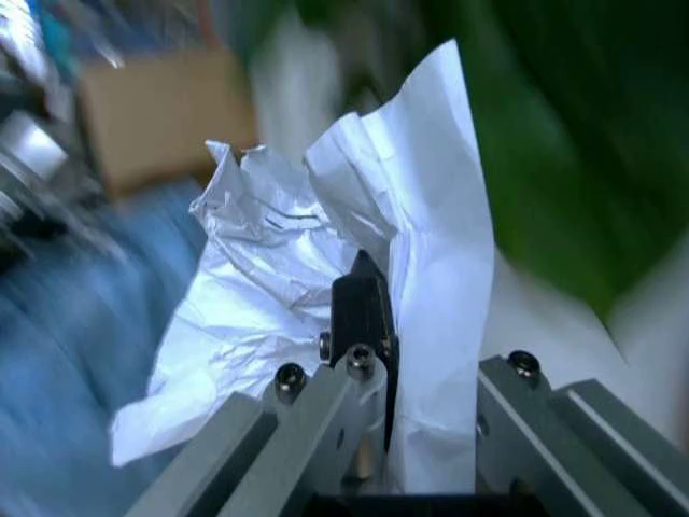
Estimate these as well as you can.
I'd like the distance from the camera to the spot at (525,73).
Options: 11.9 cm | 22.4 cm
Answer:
22.4 cm
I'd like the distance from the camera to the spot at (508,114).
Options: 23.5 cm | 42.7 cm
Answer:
23.5 cm
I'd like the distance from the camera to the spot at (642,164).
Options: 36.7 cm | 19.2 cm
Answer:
19.2 cm
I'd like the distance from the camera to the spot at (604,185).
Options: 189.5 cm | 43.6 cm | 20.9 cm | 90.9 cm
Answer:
20.9 cm
